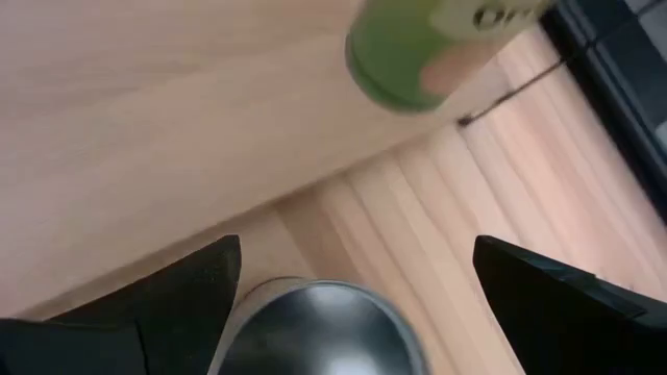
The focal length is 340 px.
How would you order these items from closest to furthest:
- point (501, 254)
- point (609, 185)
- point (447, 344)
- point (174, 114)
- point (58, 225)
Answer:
1. point (501, 254)
2. point (58, 225)
3. point (174, 114)
4. point (447, 344)
5. point (609, 185)

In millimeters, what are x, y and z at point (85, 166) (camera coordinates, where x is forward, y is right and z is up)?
(139, -101, 10)

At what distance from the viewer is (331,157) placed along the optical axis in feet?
0.545

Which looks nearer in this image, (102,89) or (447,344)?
(102,89)

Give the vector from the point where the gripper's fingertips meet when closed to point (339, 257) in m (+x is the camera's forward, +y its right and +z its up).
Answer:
(0.092, -0.006, -0.022)

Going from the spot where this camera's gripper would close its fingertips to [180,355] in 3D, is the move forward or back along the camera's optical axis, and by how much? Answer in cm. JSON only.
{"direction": "back", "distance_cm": 3.7}

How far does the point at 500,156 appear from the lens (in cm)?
24.7

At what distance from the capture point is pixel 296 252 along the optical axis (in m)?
0.196

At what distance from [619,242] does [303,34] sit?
0.275 metres

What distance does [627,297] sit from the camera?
6.5cm

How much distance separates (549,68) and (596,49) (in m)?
0.043

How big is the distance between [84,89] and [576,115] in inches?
13.34

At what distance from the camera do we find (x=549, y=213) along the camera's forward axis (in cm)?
24.6

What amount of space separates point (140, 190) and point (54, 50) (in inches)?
2.96

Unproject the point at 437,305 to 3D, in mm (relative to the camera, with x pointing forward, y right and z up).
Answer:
(208, 65, -72)

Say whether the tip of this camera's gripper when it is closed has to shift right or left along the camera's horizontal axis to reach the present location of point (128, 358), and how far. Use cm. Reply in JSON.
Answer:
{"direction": "left", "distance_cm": 4.4}

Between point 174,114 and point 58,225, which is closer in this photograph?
point 58,225

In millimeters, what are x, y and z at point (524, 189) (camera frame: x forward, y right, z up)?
(245, 141, 0)

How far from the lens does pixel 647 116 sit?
0.276 metres

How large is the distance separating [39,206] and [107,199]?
2.4 cm

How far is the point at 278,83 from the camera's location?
0.169 m

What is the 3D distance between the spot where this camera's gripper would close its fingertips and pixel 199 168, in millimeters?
85

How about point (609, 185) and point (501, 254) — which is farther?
point (609, 185)

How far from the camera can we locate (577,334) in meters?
0.069

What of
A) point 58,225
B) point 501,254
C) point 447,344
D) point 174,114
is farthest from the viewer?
point 447,344

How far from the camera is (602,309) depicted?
63 millimetres

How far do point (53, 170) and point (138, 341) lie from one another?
4.56 inches
